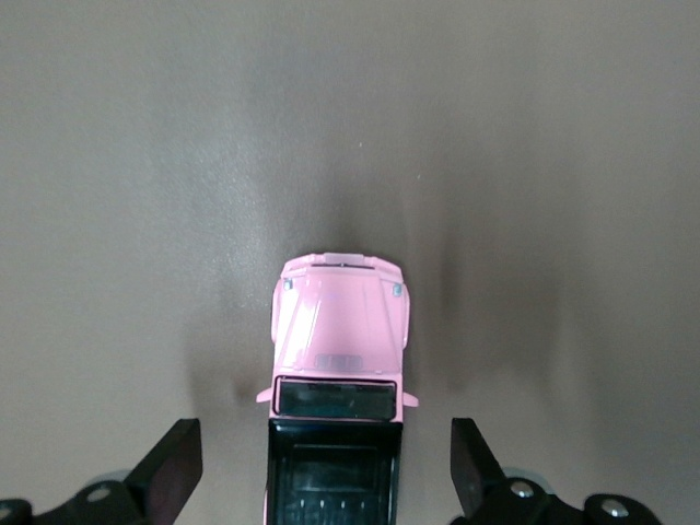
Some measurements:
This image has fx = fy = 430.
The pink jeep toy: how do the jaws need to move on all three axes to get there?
Right by 5mm, then up by 22mm, then back by 23mm.
